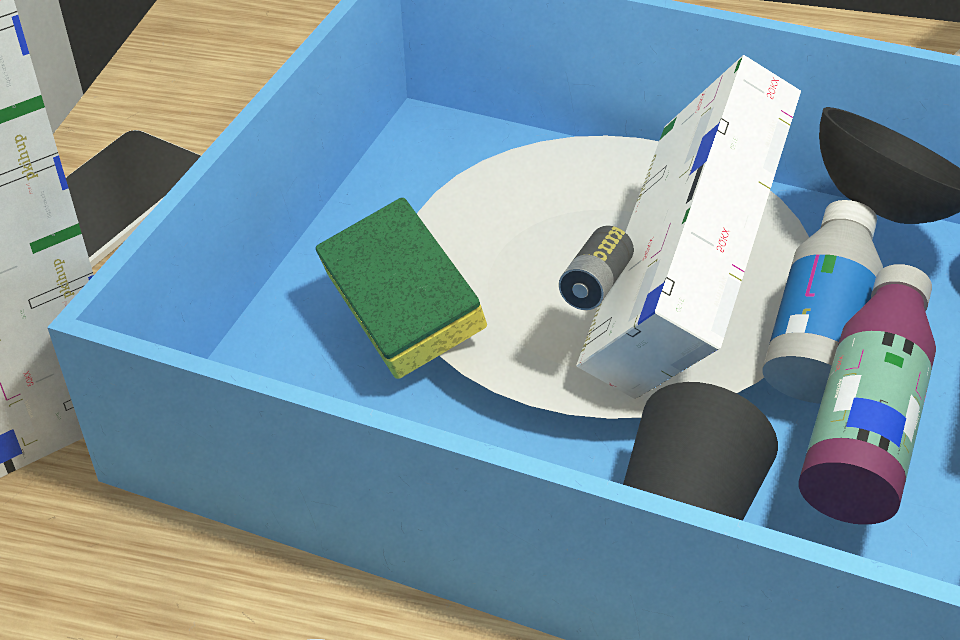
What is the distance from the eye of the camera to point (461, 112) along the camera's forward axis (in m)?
1.014

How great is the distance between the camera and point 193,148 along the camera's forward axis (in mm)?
995

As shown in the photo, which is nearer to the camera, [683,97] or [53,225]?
[53,225]

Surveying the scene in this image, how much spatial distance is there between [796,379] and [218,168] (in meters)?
0.345

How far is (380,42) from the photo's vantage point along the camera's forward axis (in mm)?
958

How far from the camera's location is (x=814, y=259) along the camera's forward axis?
2.551ft

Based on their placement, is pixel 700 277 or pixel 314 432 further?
pixel 700 277

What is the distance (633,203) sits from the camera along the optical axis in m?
0.926

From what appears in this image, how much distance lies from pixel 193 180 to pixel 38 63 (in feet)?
1.966

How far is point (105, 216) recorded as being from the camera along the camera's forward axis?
0.929 m

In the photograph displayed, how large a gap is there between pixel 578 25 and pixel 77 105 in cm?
38.1

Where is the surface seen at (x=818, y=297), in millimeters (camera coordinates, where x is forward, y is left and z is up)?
(762, -185, 12)

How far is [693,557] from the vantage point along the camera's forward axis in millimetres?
613

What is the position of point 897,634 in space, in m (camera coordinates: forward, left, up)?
(0.593, -0.177, -0.133)

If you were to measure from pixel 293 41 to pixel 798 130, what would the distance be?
1.334 feet

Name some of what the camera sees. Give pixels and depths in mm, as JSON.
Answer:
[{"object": "box", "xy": [692, 231], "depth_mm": 730}, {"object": "bottle", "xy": [822, 299], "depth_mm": 761}]

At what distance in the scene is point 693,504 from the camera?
673 millimetres

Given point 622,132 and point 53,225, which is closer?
point 53,225
